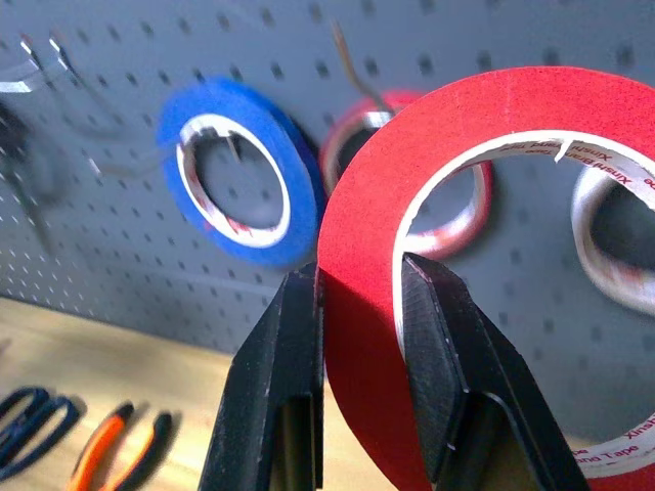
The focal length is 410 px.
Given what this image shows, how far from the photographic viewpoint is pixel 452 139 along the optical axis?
97mm

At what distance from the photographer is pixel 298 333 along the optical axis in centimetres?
7.0

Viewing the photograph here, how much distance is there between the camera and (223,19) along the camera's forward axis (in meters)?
0.20

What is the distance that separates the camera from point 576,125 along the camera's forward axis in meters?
0.09

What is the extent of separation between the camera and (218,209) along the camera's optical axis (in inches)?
10.66

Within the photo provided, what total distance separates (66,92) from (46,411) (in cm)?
28.7

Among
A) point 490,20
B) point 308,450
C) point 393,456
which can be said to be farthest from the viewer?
point 490,20

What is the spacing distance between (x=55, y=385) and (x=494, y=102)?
0.46 meters

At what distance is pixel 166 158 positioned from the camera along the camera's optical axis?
0.26m

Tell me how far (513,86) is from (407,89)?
9.3 cm

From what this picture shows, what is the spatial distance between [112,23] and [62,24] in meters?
0.04

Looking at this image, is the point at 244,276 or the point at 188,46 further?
the point at 244,276

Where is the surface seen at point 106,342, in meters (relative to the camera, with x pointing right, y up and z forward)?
(-0.234, -0.105, 0.433)

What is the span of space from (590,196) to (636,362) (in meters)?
0.11

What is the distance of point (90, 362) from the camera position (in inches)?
16.29

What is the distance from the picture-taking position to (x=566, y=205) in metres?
0.18

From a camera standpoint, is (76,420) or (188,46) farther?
(76,420)

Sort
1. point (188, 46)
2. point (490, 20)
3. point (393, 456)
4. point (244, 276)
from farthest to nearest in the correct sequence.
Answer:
1. point (244, 276)
2. point (188, 46)
3. point (490, 20)
4. point (393, 456)

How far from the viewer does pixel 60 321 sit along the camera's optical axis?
0.47 metres

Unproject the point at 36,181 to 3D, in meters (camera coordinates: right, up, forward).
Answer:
(-0.244, 0.054, 0.339)

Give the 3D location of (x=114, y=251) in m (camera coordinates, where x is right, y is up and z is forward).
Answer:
(-0.188, -0.005, 0.361)

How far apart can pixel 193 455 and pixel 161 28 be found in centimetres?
30.1

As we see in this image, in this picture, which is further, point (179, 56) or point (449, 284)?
point (179, 56)
